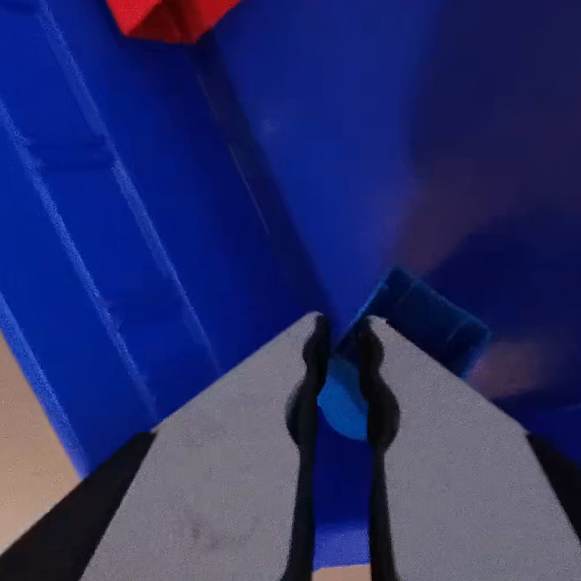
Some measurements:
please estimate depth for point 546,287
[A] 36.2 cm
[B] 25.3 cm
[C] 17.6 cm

[C] 17.6 cm

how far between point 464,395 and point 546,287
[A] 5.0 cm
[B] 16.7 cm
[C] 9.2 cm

[C] 9.2 cm

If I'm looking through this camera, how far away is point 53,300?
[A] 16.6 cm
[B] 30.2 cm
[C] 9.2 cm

[A] 16.6 cm

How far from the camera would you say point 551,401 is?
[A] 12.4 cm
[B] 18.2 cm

[B] 18.2 cm

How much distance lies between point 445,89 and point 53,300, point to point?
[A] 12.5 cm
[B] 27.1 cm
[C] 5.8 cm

[A] 12.5 cm

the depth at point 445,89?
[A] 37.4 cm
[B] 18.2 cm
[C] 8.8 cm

[B] 18.2 cm

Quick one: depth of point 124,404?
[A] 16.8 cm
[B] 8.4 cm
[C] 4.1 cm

[A] 16.8 cm

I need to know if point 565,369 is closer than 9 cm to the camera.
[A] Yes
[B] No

[B] No

